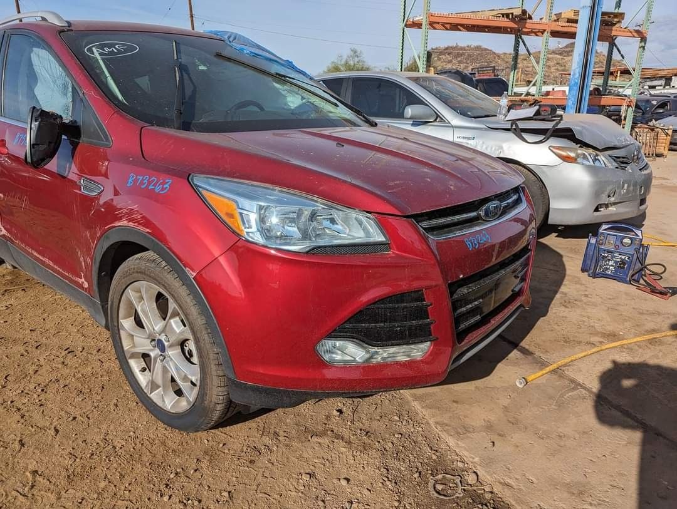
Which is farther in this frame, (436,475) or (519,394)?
(519,394)

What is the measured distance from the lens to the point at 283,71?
3.17 meters

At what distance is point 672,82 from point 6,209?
44460 millimetres

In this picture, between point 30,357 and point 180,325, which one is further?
point 30,357

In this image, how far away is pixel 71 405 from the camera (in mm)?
2279

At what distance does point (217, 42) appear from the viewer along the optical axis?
3.10 m

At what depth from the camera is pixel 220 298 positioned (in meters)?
1.67

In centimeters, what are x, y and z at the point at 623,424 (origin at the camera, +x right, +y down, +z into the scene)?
(127, 76, 216)

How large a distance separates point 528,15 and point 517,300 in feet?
42.9

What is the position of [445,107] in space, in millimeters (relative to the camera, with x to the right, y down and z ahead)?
(1069, -1473, 4867)

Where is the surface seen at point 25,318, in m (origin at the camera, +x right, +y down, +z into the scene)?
(-2.00, 0.41, 3.11)

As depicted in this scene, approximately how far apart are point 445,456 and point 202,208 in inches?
53.9

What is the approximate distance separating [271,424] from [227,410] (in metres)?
0.33

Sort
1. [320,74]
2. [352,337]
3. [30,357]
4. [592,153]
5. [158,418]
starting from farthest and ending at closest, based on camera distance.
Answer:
[320,74]
[592,153]
[30,357]
[158,418]
[352,337]

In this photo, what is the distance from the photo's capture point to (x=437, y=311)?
5.80 feet

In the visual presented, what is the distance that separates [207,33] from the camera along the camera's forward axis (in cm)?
328

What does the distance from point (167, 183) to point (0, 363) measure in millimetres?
1648

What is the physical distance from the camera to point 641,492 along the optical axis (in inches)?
70.7

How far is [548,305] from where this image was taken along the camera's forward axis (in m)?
3.37

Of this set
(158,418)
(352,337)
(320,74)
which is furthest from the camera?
(320,74)

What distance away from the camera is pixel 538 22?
516 inches

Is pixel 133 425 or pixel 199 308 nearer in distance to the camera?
pixel 199 308

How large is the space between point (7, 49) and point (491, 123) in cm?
387
